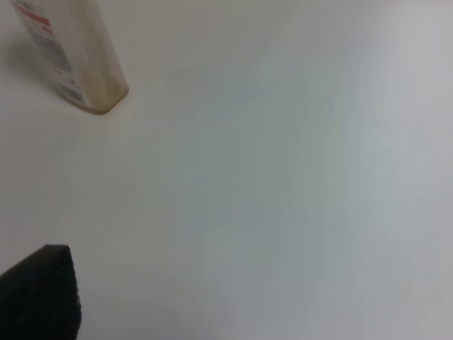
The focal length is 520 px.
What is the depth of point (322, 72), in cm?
44.8
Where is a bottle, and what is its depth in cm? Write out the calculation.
Pixel: (64, 39)
Edge pixels: (33, 43), (98, 8)
Apparent size = √((98 − 33)² + (43 − 8)²) = 74 px
Actual size ≈ 5.6 cm
Distance from the camera = focal length × actual size / apparent size = 520 × 5.6 / 74 = 39.4 cm
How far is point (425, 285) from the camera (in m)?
0.34
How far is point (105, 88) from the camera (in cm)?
41.0
